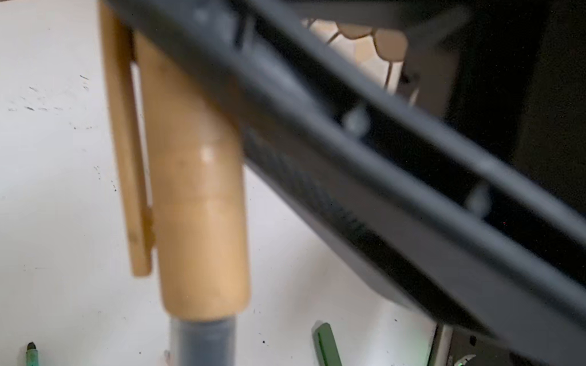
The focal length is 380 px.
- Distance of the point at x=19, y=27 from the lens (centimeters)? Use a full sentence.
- From the viewpoint of this photo, the point at x=19, y=27 is 48.6 cm away.
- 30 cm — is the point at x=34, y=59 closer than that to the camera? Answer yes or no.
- no
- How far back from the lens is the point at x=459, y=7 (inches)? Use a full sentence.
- The range from the camera to the point at x=459, y=7 is 3.1 in.
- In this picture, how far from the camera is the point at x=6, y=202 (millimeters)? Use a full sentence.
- The distance between the lens and the point at x=6, y=202 is 295 mm.
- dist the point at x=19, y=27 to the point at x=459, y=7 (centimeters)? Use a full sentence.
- A straight line from the point at x=19, y=27 to the point at x=459, y=7 would be 60.0 cm long.
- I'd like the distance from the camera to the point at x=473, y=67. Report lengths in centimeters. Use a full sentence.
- In camera coordinates, the point at x=473, y=67 has a depth of 7.9 cm.
